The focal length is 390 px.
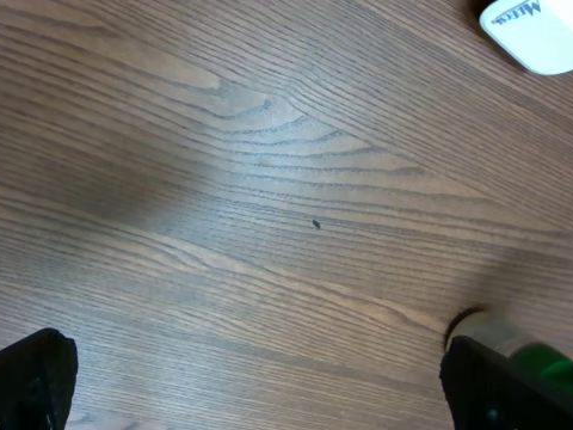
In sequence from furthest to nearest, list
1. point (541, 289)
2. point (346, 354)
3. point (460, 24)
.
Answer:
1. point (541, 289)
2. point (346, 354)
3. point (460, 24)

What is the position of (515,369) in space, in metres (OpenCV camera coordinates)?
(0.044, 0.030, 0.077)

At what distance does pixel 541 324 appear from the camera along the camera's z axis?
42.6cm

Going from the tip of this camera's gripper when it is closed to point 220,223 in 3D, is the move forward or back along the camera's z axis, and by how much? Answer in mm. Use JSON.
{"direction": "forward", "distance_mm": 202}

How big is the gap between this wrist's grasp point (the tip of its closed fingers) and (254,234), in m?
0.214

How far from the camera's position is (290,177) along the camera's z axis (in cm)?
30.6

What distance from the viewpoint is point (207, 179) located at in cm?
28.7

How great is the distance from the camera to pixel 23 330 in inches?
10.66

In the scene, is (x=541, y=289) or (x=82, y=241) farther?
(x=541, y=289)

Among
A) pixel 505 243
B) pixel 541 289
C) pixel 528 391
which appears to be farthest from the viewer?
pixel 541 289

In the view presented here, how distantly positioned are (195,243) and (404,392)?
0.858ft

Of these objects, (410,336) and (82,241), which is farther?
(410,336)

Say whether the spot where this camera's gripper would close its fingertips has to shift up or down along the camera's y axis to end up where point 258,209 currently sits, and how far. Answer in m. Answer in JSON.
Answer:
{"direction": "up", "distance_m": 0.038}

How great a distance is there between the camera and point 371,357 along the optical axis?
0.370m

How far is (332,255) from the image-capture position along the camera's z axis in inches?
13.10

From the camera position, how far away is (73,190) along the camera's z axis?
0.260 metres

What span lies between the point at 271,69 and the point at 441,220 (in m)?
0.200

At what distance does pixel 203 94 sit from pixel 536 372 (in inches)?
12.94

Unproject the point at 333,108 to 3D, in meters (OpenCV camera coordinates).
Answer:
(0.036, -0.083, 0.303)

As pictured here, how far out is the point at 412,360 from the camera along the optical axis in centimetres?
38.6

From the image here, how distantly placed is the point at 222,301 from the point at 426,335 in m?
0.205

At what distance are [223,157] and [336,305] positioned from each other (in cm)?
16.3

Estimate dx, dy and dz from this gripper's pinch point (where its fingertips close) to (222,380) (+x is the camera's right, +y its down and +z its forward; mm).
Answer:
(-47, 108, 235)

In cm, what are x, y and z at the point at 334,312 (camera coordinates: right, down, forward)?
(4.2, 8.6, 34.7)

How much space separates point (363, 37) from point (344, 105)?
5.2cm

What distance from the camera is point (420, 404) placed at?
40.3 centimetres
